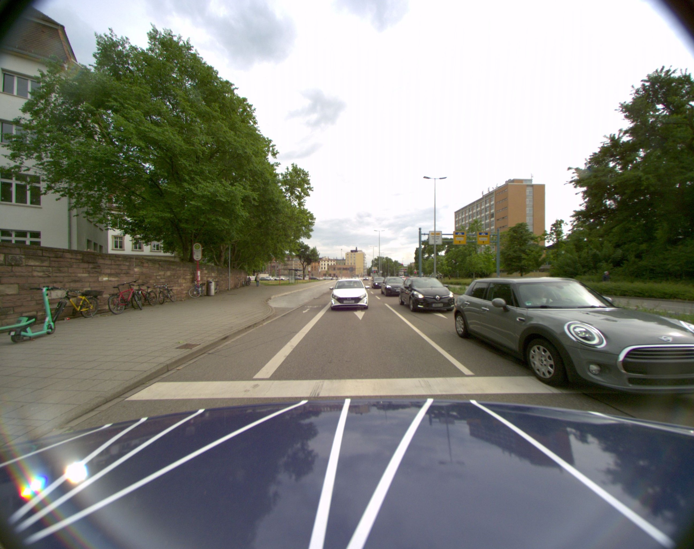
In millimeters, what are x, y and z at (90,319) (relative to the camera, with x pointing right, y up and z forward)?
(-8683, -1432, 8211)

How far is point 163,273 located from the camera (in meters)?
12.9

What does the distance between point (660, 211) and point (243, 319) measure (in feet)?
104

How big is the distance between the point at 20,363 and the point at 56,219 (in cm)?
1793

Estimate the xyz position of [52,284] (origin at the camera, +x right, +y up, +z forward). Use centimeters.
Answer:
(-892, -21, 736)

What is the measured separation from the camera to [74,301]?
7.53 metres

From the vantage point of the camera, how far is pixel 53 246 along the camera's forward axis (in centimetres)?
1569

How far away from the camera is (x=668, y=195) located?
19.3 metres

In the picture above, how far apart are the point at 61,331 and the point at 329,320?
7749 mm

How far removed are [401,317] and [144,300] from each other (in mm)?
11166

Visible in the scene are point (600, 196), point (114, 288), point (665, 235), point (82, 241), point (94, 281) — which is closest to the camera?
point (94, 281)

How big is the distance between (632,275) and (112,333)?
36.0 m

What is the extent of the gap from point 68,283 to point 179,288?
21.7 feet

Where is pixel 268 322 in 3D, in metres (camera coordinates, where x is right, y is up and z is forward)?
(-2.98, -1.71, 9.14)

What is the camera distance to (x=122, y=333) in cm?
668

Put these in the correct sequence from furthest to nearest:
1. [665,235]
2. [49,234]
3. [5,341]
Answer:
[665,235]
[49,234]
[5,341]

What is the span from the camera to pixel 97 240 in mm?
20957

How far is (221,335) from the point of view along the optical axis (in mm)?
6667

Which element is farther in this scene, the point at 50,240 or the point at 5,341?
the point at 50,240

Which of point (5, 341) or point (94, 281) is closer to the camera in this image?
point (5, 341)

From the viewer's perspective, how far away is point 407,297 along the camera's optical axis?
11.0 meters

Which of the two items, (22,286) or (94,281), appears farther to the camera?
(94,281)

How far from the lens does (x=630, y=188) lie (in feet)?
63.7
